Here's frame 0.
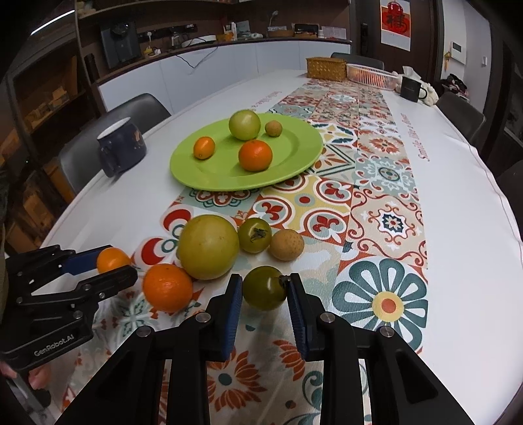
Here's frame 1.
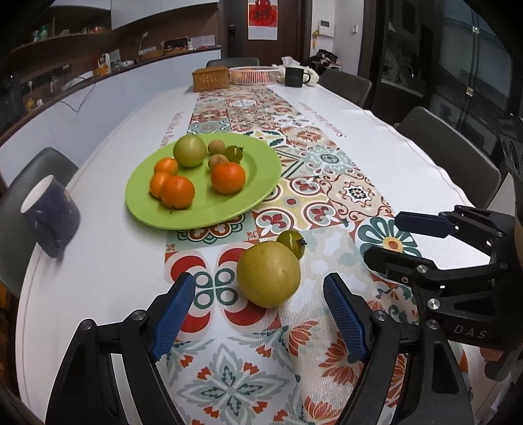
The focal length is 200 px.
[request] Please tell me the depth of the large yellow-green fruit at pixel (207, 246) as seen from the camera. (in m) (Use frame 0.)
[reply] 0.137
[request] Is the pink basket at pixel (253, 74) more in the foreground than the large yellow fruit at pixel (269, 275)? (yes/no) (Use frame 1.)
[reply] No.
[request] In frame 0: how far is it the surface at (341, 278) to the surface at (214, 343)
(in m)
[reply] 0.120
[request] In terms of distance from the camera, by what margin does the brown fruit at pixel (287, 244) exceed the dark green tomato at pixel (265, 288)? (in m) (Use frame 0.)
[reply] 0.043
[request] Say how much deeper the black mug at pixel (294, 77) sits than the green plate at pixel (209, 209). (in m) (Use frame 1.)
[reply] 0.502
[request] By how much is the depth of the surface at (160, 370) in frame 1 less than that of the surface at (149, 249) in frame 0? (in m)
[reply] 0.073
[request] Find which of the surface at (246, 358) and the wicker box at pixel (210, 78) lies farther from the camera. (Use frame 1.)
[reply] wicker box at pixel (210, 78)
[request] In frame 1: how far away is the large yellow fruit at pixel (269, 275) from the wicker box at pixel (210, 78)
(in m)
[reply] 0.875
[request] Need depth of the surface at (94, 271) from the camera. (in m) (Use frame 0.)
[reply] 0.172
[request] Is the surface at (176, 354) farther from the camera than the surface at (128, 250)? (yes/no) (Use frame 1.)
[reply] No.
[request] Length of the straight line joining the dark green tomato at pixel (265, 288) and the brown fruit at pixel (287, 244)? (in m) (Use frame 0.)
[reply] 0.051
